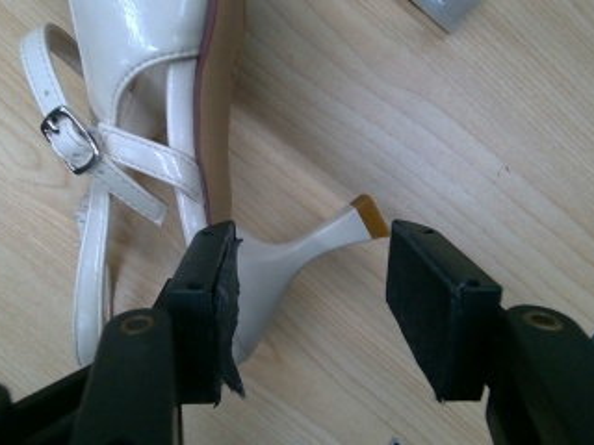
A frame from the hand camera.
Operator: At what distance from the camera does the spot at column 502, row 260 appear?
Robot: 18.2 centimeters, roughly.
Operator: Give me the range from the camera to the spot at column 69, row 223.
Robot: It's about 16.5 centimeters away.
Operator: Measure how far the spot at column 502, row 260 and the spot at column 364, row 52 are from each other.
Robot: Just about 11.0 centimeters.
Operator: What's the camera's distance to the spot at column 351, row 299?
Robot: About 17.5 centimeters from the camera.
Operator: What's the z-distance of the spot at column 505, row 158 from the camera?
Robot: Looks like 18.3 centimeters.
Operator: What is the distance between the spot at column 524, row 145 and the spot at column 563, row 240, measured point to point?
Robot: Close to 4.6 centimeters.
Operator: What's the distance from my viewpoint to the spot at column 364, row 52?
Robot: Roughly 17.9 centimeters from the viewpoint.
